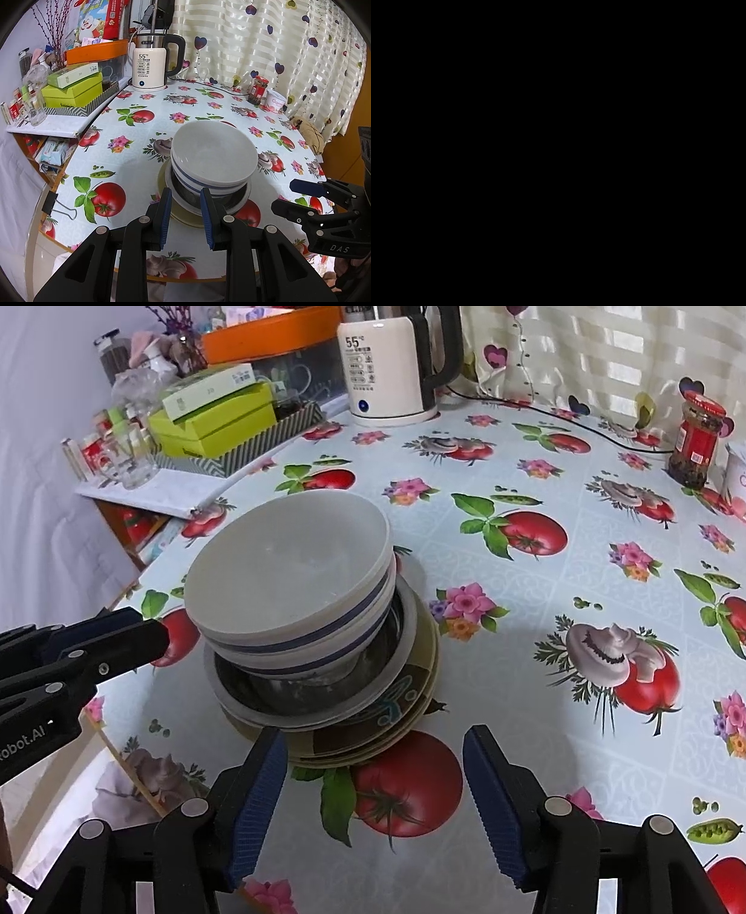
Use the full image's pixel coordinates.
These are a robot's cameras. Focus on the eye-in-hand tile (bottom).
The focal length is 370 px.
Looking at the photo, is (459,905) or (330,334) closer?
(459,905)

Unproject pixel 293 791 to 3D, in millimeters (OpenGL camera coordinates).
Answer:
(-49, -110, -206)

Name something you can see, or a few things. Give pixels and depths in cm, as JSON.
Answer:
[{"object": "table", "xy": [584, 565], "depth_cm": 29.1}]

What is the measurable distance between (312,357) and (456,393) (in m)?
0.284

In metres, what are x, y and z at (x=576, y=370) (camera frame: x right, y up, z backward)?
(0.330, 0.397, -0.448)

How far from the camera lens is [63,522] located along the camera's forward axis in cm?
78.6

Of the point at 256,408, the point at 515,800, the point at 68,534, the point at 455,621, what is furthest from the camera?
the point at 68,534

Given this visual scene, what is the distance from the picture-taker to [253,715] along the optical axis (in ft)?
0.577

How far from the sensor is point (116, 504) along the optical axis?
2.839ft

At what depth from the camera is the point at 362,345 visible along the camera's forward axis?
0.442 metres

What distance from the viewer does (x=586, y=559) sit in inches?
11.56

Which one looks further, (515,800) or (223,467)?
(223,467)

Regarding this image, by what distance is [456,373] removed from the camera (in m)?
0.454

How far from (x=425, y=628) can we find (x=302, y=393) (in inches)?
23.94

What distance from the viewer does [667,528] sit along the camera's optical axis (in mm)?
310

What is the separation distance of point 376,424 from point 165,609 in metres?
0.410

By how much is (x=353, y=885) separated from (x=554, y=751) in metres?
0.142

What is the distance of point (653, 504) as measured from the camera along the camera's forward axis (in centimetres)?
34.1
